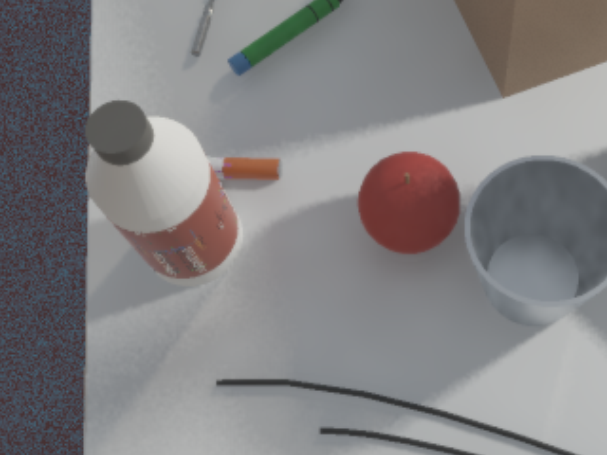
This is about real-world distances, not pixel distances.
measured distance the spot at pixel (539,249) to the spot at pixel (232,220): 7.6 inches
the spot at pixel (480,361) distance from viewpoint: 20.6 inches
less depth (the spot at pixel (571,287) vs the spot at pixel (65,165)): the spot at pixel (571,287)
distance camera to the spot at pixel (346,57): 24.4 inches
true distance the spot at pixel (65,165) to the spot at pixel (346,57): 38.4 inches
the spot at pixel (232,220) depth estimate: 21.6 inches
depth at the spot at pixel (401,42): 24.4 inches
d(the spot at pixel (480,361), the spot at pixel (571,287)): 2.9 inches
